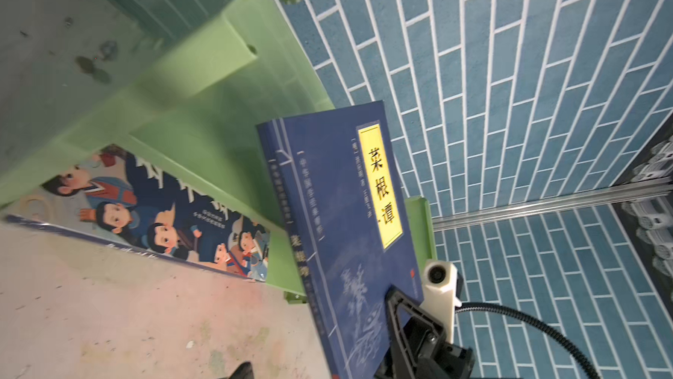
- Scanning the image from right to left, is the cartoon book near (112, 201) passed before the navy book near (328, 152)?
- no
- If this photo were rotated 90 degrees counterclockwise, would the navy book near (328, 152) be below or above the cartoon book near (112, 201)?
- above
